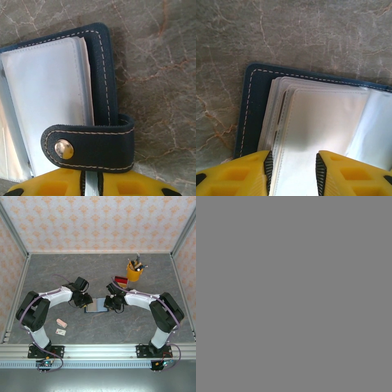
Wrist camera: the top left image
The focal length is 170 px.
The metal snap at pixel (64,148) lies to the gripper's left.
Viewed through the wrist-mounted camera, the navy strap at pixel (90,148) is displaced vertically from the gripper's boresight by 1 inch up.
To face the metal snap at pixel (64,148) head-on, the arm should shift in its camera frame up.
